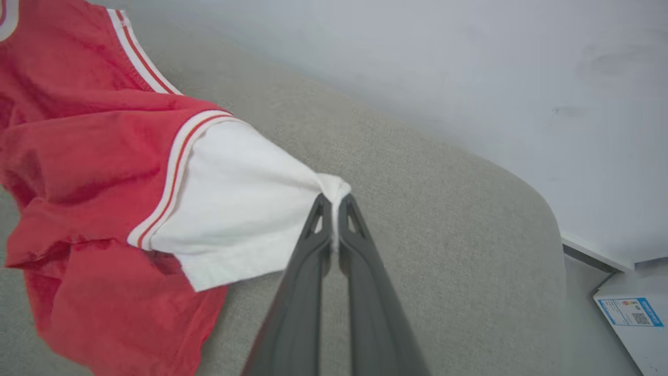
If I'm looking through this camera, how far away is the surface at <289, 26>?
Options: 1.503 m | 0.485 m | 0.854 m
0.485 m
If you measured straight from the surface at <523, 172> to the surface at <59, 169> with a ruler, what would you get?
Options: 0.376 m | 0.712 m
0.712 m
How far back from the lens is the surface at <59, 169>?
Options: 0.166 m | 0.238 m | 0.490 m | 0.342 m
0.166 m
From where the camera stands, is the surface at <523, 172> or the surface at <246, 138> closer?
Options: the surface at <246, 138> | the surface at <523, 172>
the surface at <246, 138>
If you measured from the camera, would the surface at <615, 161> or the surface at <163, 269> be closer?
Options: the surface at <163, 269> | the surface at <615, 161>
the surface at <163, 269>
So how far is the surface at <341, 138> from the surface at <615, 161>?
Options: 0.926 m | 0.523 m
0.523 m
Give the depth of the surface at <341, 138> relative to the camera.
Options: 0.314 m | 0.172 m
0.314 m
